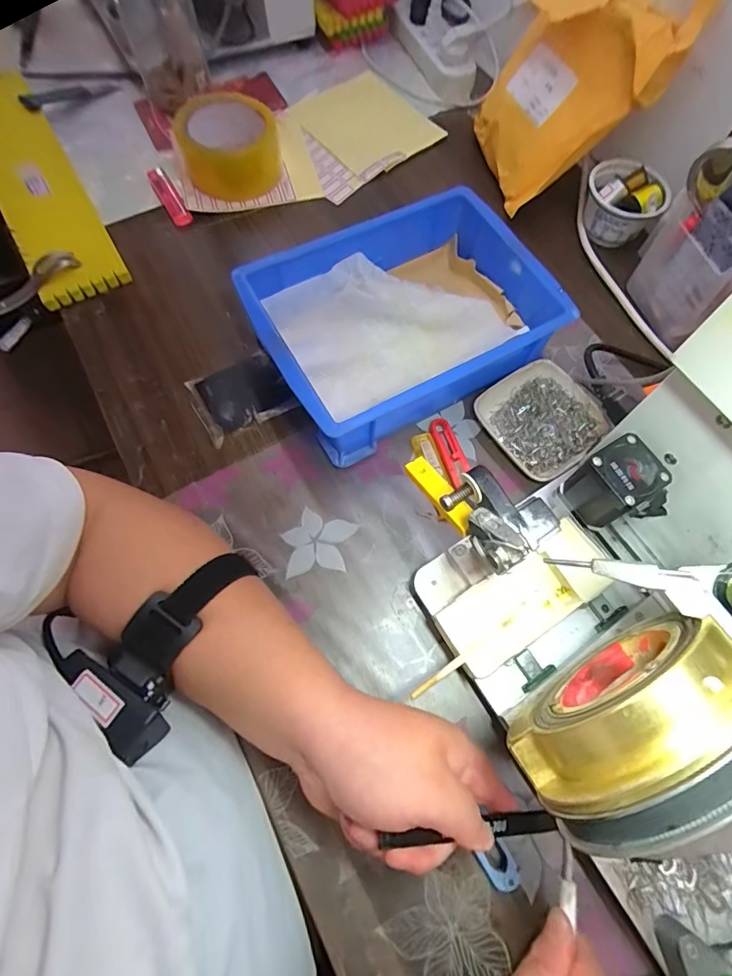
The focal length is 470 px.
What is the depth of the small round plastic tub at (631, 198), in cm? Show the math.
Edge pixels: (619, 158), (619, 248)
Real span ~ 9.7 cm
Apparent span = 248 - 158 = 90 px
Distance = focal length * real span / apparent span = 470 * 9.7 / 90 = 50.7 cm
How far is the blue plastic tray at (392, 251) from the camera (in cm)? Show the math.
Edge pixels: (281, 375), (517, 238)
Real span ~ 24.6 cm
Apparent span = sqrt((517 - 281)**2 + (375 - 238)**2) = 273 px
Distance = focal length * real span / apparent span = 470 * 24.6 / 273 = 42.4 cm
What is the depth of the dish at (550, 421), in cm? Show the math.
Edge pixels: (503, 378), (578, 464)
Real span ~ 10.2 cm
Apparent span = sqrt((578 - 503)**2 + (464 - 378)**2) = 114 px
Distance = focal length * real span / apparent span = 470 * 10.2 / 114 = 42.1 cm
